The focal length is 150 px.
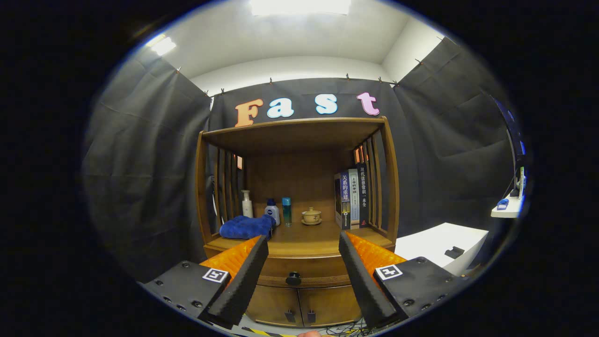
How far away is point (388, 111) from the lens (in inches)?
48.64

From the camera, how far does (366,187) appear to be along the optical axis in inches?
20.85

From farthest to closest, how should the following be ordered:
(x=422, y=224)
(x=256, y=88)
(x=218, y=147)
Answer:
1. (x=256, y=88)
2. (x=422, y=224)
3. (x=218, y=147)

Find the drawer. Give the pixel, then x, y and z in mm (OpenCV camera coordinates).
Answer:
[303, 272], at (1, 296, 325)

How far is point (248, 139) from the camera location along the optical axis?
0.48 m

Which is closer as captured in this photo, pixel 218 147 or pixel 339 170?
pixel 218 147

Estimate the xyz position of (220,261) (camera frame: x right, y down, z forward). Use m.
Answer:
(-0.062, 0.075, 0.085)

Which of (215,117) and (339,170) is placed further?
(215,117)

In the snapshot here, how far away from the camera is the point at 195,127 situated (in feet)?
3.68

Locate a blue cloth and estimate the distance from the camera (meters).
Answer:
(246,227), 0.440 meters

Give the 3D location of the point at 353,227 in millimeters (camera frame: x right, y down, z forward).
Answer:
(187, 228, 522)

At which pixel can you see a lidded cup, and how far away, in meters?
(311,215), 0.622 meters

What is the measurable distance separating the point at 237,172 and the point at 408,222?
1354 mm

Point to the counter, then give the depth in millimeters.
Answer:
(304, 239), 460 millimeters

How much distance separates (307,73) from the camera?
1.49 meters

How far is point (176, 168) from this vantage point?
2.808ft

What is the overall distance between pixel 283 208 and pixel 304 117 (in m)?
1.00

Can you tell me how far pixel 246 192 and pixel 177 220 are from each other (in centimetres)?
69.3

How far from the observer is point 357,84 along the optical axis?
1.34 meters

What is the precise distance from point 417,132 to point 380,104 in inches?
19.63

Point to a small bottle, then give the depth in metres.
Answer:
(273, 211), 0.638 metres

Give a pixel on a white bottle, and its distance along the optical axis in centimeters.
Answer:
[246, 203], 64.1 centimeters

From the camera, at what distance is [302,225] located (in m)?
0.65
